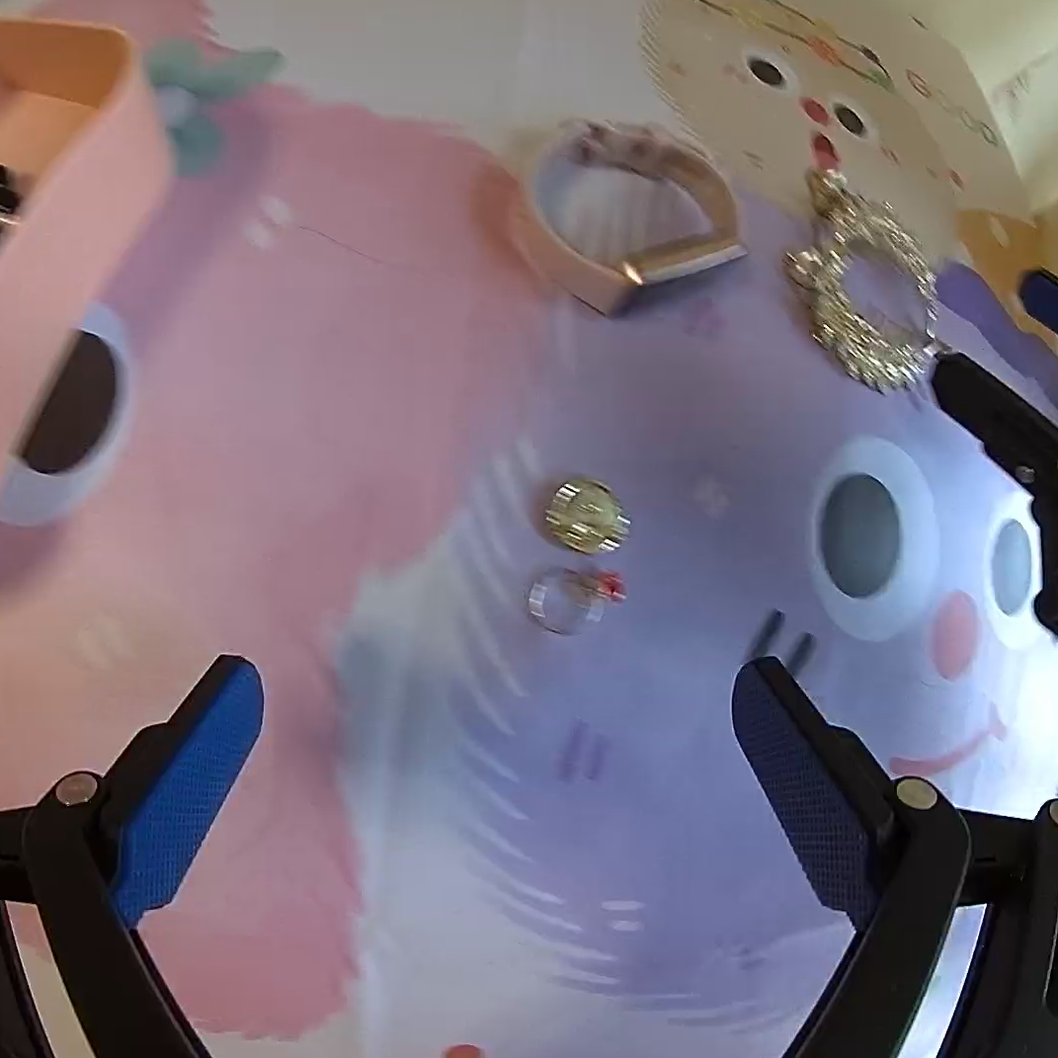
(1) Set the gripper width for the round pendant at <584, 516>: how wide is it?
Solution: 22 mm
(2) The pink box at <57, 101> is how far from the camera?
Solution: 143 mm
